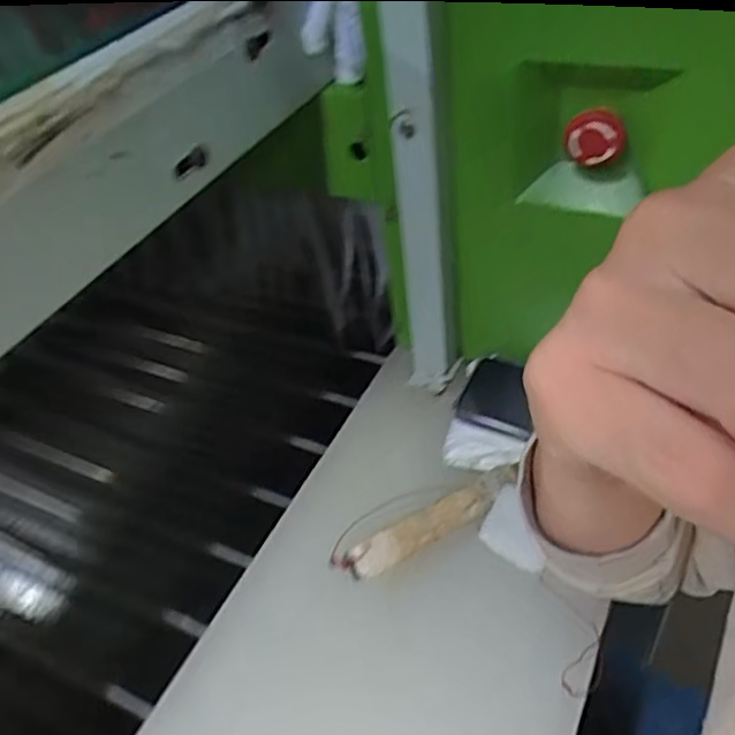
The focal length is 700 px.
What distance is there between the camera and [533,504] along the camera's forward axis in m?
0.345

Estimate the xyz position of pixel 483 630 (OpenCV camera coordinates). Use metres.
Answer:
(0.078, 0.178, 0.474)

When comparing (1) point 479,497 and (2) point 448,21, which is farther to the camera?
(1) point 479,497

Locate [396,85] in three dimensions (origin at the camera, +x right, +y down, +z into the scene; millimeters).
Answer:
(19, -182, 455)

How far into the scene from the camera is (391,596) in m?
0.481

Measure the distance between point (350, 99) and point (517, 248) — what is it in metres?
0.205

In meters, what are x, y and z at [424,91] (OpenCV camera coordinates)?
(0.037, -0.177, 0.451)

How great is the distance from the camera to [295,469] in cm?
100.5

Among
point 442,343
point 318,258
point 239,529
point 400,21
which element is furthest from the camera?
point 239,529

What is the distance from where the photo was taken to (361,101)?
0.501 meters

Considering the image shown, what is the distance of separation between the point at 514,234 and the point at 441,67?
20.6 centimetres

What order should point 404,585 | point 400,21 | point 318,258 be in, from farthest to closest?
point 318,258 → point 404,585 → point 400,21

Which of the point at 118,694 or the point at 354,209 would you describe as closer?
the point at 118,694

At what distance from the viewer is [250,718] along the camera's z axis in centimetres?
44.6

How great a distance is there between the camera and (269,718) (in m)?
0.449

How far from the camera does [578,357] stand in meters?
0.162

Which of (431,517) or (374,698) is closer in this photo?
(374,698)

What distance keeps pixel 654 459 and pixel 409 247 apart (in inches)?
16.28

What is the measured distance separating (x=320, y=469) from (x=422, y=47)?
1.036 ft

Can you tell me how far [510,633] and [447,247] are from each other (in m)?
0.284

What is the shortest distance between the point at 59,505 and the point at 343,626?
0.580 metres

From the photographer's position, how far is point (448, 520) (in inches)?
20.05

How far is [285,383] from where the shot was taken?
807 millimetres
